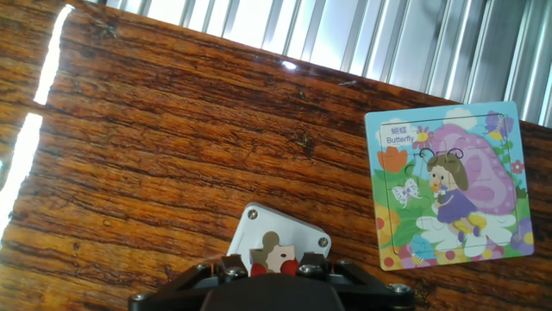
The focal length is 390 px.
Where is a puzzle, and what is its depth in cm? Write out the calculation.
Location: (451, 199)
Edges: (441, 107), (458, 263)
Apparent size = sqrt((458 - 441)^2 + (263 - 107)^2) = 157 px
Actual size: about 14.7 cm
Depth = focal length * actual size / apparent size = 390 * 14.7 / 157 = 36.5 cm
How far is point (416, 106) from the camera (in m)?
0.377
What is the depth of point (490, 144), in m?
0.374
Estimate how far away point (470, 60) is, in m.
0.385
